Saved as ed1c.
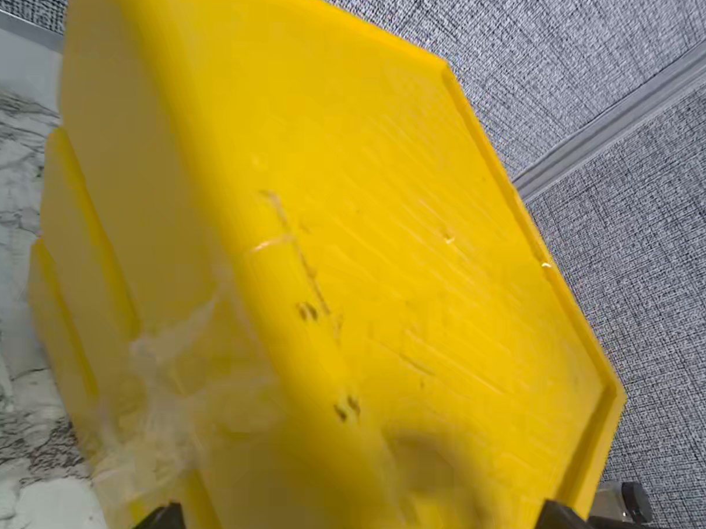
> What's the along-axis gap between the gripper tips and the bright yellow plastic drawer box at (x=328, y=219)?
approximately 3.9 cm
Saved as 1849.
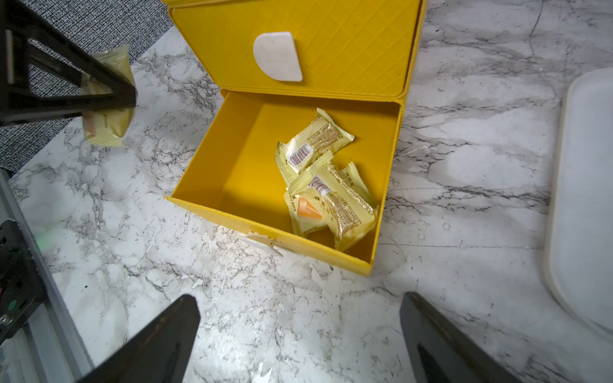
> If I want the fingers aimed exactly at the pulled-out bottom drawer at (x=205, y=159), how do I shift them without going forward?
10.3 cm to the left, then 0.8 cm up
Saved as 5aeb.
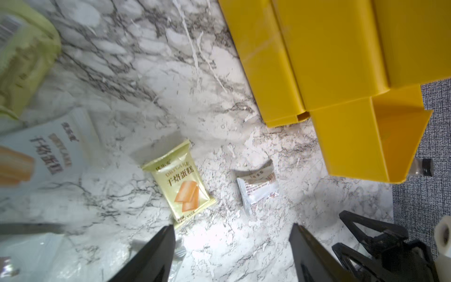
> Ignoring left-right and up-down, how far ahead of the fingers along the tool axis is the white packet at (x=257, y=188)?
approximately 10.0 cm
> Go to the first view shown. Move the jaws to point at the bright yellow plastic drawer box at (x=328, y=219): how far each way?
0.7 cm to the left, then 6.0 cm up
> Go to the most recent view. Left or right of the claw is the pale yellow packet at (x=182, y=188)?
left
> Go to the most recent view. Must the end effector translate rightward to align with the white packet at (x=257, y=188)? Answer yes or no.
yes
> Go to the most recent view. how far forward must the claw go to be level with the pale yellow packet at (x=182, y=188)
approximately 6.9 cm
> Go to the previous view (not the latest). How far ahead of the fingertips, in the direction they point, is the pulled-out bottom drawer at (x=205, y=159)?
approximately 15.8 cm
